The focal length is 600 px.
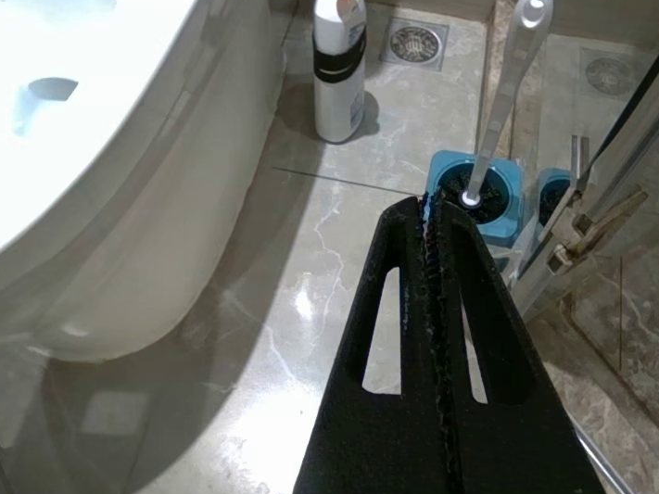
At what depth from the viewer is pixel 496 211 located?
2.004 ft

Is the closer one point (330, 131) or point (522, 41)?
point (522, 41)

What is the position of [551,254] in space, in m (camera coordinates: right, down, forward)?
(0.187, 0.006, 0.499)

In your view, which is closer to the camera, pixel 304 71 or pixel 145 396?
pixel 145 396

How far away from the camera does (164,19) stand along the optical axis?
0.429 metres

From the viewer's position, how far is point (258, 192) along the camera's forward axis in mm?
823

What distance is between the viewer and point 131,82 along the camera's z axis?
0.404 metres

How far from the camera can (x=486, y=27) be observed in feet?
3.123

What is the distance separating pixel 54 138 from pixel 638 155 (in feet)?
1.188

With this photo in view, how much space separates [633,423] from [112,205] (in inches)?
22.36

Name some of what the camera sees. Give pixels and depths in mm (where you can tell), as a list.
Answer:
- cleaner (338, 52): 698 mm
- toilet brush (505, 89)

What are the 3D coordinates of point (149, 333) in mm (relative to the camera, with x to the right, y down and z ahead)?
(-210, 100, 710)

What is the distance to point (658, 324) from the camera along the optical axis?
70.2 centimetres

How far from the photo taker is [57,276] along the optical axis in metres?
0.431

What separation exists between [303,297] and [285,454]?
0.189 meters

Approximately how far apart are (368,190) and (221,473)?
15.77 inches

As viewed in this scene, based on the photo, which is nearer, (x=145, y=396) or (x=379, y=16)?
(x=145, y=396)

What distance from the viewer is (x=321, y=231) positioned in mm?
793
